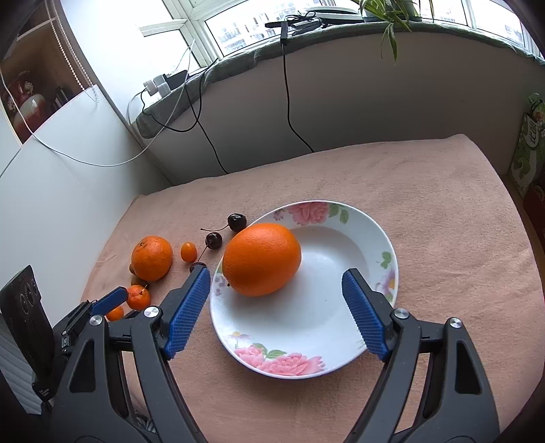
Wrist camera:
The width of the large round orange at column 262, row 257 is 7.3cm.
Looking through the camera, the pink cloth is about 18.0cm away.
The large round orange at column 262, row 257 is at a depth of 17.1cm.
